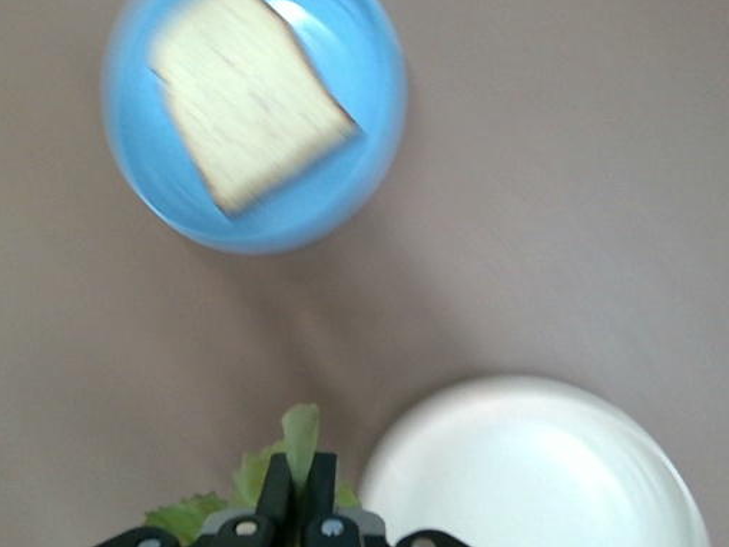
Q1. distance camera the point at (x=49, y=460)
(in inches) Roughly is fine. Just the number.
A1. 16

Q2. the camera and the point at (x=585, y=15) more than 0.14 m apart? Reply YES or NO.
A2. YES

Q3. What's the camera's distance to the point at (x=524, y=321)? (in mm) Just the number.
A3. 352

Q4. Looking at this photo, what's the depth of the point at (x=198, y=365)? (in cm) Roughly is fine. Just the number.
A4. 39

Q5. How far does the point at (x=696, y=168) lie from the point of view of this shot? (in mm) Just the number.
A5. 336

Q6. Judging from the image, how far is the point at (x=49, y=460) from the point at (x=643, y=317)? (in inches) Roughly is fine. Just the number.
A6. 17

